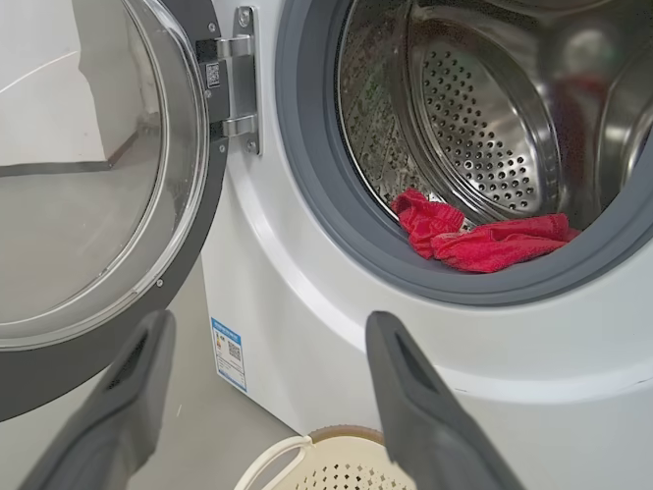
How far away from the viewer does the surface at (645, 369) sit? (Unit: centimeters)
34.3 cm
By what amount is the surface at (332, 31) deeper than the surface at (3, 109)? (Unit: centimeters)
15.1 cm
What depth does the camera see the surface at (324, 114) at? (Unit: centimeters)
51.7 cm
